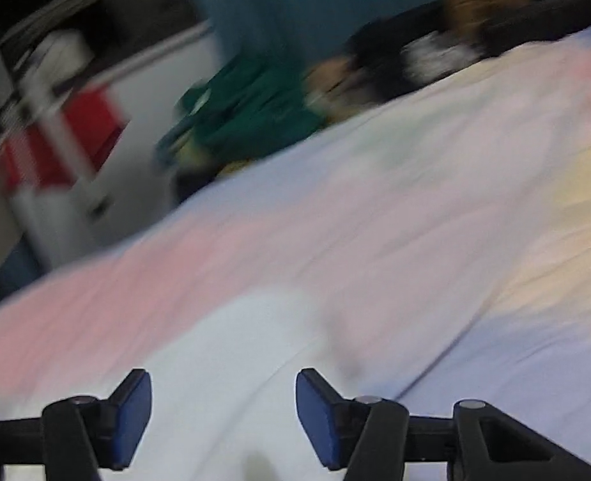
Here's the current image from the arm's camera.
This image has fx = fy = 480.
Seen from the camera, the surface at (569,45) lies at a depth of 68.9 centimeters.
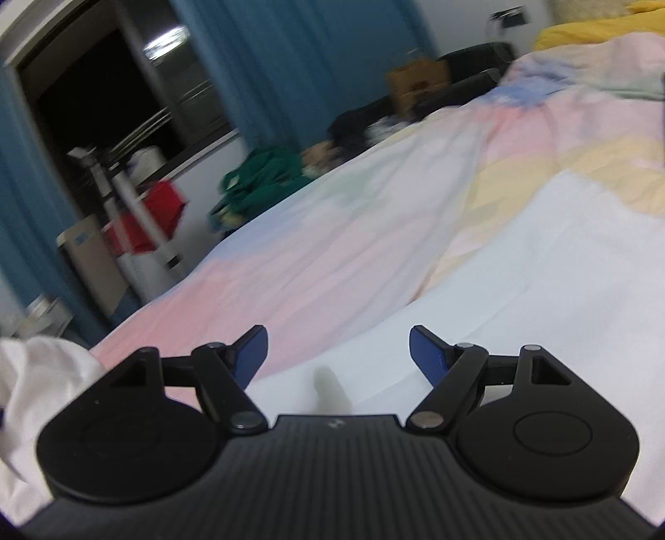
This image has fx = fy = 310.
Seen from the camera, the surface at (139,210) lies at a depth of 98.4 centimeters.
